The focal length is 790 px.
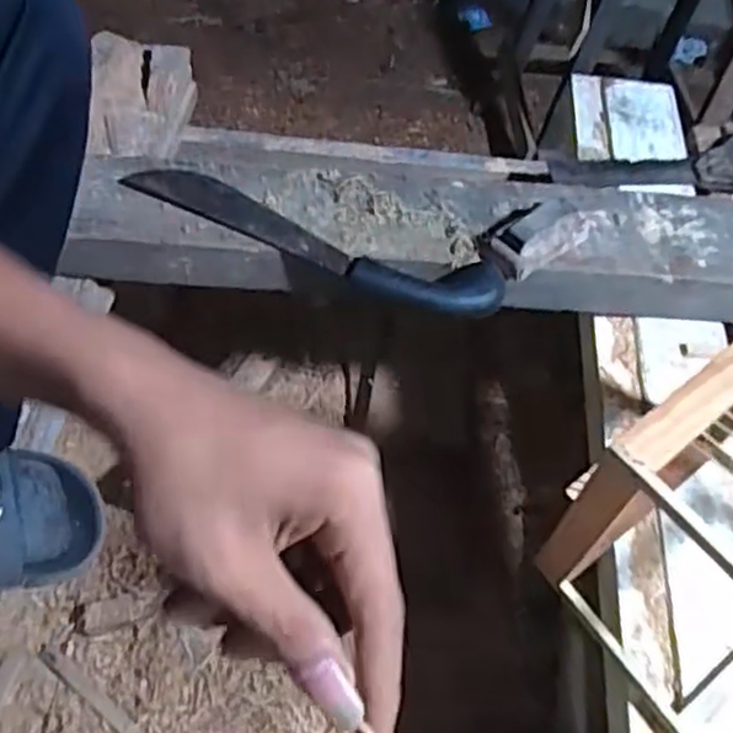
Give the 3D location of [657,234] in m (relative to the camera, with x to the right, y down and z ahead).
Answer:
(0.293, -0.137, 0.803)

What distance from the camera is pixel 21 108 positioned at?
42.6cm

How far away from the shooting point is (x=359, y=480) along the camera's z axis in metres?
0.275

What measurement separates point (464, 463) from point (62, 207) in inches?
32.18

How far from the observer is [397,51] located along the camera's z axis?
208.6cm

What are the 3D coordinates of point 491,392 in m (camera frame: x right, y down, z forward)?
(0.205, 0.037, 1.349)

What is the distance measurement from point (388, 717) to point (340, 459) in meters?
0.083

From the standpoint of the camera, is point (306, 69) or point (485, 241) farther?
point (306, 69)

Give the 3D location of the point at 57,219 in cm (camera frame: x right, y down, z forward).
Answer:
(-18.5, -8.8, 45.2)

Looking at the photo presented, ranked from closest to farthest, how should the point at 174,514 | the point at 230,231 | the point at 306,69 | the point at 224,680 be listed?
the point at 174,514 → the point at 230,231 → the point at 224,680 → the point at 306,69

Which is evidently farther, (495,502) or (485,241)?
(495,502)

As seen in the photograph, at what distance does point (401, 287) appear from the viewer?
28.24 inches

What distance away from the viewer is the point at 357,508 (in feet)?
0.901

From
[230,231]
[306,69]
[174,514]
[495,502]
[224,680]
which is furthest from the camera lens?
[306,69]

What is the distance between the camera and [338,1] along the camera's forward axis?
220.7cm

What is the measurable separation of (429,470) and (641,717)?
1.803 ft

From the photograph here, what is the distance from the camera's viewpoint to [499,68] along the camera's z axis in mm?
2009

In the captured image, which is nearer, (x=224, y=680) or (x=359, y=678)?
(x=359, y=678)

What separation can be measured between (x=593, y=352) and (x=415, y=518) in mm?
445

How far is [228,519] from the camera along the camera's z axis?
10.51 inches

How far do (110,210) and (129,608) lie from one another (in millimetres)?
566

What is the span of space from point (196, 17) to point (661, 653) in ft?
6.382

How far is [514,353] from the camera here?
1.424 metres
